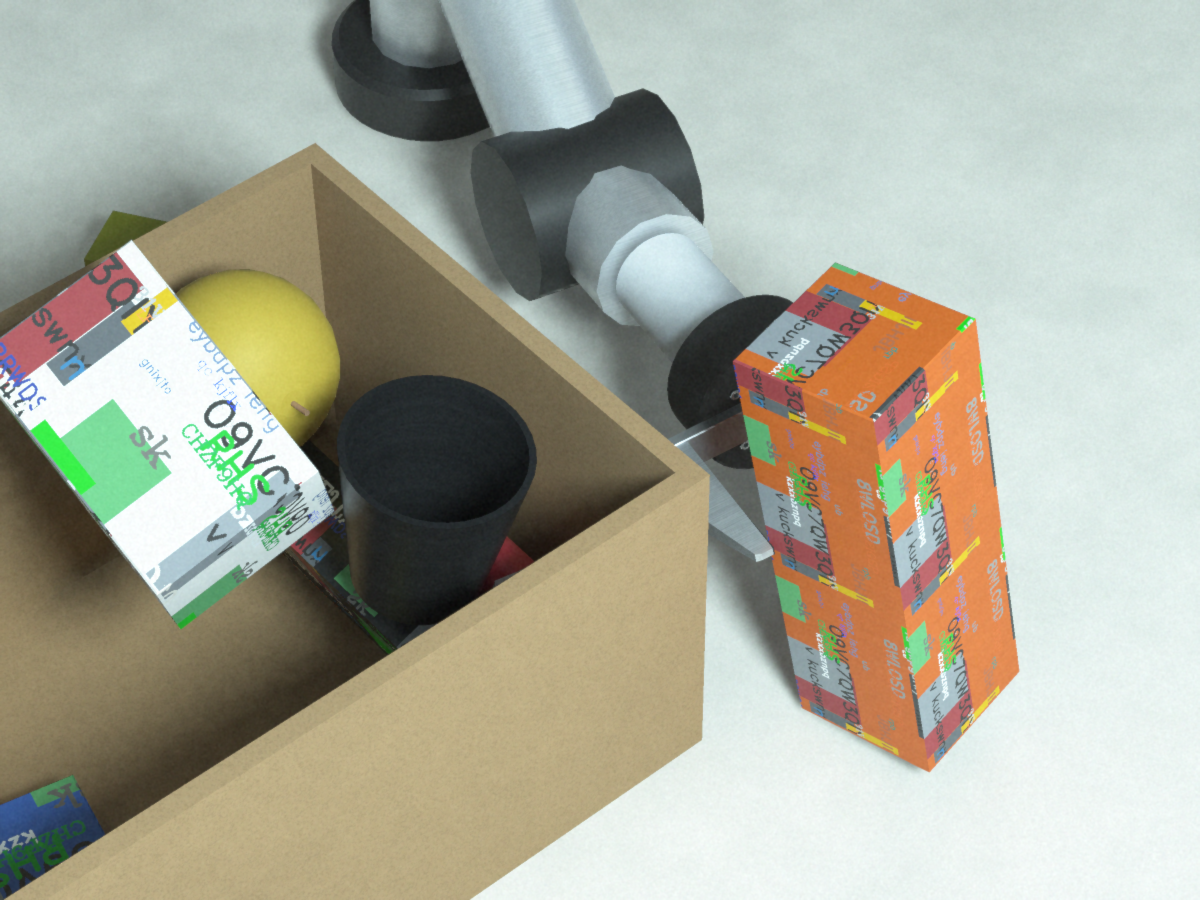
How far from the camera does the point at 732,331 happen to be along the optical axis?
4.394 feet

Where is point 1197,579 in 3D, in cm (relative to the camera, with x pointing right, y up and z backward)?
(27.1, -5.9, -141.9)

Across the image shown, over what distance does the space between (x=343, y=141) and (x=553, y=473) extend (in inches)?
14.47

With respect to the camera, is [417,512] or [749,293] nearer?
[417,512]

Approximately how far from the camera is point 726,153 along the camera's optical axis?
1619mm

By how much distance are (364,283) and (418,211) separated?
21.8 centimetres

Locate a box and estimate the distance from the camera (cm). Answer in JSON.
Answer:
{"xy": [158, 434], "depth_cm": 120.9}

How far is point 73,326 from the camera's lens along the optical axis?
48.07 inches

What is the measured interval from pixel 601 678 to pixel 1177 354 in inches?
15.69

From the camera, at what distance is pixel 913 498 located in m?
1.231

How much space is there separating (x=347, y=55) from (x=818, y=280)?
1.484 ft

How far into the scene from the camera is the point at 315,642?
139.3cm

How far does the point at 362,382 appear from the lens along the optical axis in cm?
143.3

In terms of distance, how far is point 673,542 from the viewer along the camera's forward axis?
1.245m

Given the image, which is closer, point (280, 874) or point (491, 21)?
point (280, 874)

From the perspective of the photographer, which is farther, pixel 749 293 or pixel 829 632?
pixel 749 293

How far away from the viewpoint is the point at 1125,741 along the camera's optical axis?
1356 mm

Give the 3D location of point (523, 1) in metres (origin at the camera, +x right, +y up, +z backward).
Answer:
(-0.036, 0.210, -1.466)
